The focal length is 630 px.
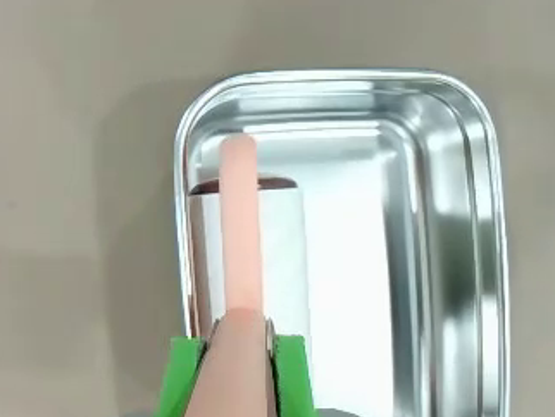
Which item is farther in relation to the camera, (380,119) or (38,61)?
(380,119)

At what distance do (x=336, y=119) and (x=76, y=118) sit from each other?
0.112 meters

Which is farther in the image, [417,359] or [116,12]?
[417,359]

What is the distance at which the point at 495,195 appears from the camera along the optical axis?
0.238 meters

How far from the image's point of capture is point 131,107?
0.257 m

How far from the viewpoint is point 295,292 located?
0.698 ft

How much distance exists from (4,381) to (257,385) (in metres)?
0.170

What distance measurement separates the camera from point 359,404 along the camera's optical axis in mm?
281

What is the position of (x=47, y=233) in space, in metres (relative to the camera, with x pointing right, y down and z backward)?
(-0.095, 0.010, -0.247)

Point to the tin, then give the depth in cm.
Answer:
(454, 267), 26.9 cm

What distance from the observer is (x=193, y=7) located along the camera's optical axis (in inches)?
10.43

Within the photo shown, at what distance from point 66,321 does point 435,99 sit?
0.580 ft

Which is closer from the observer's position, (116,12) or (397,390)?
(116,12)

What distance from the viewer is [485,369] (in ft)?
0.816

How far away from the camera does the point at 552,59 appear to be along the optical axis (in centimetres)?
31.6

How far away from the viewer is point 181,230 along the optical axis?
0.203 m

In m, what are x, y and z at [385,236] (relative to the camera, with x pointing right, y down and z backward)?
(0.050, 0.013, -0.286)

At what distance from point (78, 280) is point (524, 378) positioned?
0.752 ft
